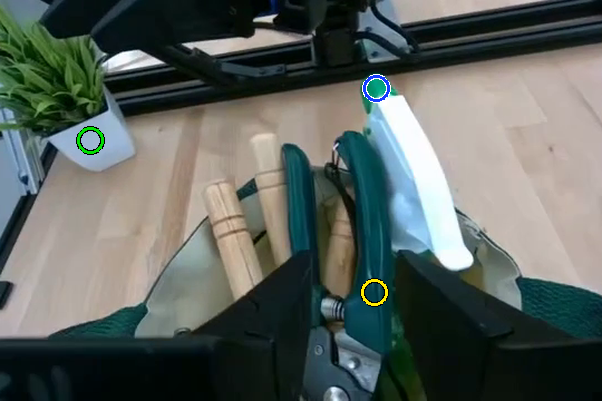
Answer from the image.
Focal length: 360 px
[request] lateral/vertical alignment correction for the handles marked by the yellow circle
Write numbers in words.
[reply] Right by zero inches / down by one inch
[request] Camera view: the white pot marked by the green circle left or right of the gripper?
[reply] Left
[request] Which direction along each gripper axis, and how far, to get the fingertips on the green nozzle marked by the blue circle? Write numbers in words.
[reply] Right by one inch / up by two inches / forward by three inches
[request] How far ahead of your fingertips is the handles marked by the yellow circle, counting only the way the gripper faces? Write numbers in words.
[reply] One inch
